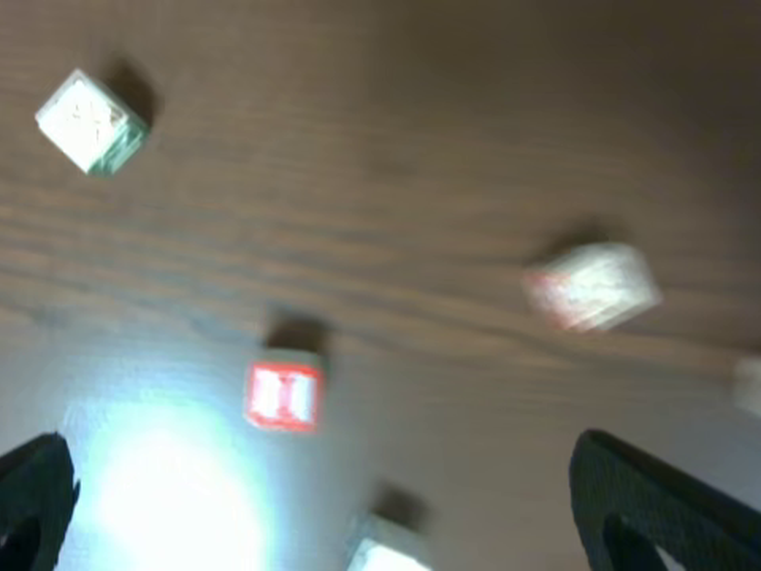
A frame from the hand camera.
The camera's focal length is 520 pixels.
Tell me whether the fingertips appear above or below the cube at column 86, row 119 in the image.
The fingertips appear below the cube at column 86, row 119 in the image.

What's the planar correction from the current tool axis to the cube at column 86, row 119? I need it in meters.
Move the gripper 0.10 m left and 0.04 m up.

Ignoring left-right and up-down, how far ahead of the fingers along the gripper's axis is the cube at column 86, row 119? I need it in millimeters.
165 mm along the approach axis.

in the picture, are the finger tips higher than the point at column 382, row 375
No.

